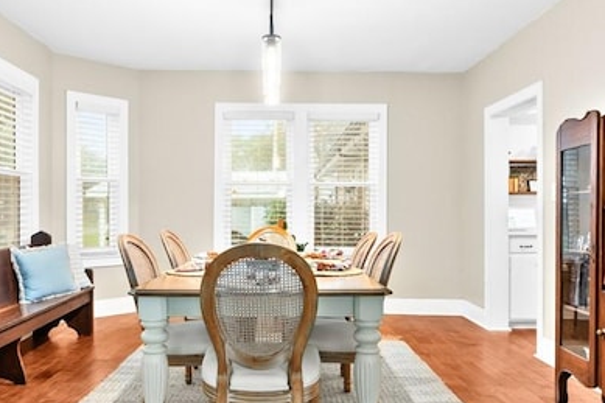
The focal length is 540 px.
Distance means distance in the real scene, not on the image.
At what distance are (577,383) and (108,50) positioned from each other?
4.72 meters

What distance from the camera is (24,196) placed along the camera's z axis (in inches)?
185

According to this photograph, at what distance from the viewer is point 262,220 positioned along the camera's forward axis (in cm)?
581

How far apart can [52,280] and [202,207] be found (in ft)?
6.28

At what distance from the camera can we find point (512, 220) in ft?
18.7

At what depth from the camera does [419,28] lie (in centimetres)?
448

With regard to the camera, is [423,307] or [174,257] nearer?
[174,257]

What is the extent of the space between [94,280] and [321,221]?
8.01 ft

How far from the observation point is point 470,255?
5624 mm

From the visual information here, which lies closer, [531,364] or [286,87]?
[531,364]

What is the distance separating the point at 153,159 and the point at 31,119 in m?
1.31

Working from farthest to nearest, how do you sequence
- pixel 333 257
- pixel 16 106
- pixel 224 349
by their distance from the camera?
pixel 16 106 → pixel 333 257 → pixel 224 349

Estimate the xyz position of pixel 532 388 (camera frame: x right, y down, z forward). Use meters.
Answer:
(1.44, 1.18, 3.48)

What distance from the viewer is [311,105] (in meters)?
5.78

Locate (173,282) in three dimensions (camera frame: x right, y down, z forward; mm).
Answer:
(-582, 363, 2375)

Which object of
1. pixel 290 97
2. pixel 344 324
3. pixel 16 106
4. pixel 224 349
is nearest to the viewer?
pixel 224 349

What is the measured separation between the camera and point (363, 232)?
232 inches

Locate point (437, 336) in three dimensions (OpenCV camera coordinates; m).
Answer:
(1.19, 1.20, 4.83)

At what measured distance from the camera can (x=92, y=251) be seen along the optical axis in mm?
5346

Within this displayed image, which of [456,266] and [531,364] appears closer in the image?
[531,364]

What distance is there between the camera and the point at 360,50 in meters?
5.06

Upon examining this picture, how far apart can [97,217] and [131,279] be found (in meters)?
2.96

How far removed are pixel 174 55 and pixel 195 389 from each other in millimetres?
3256
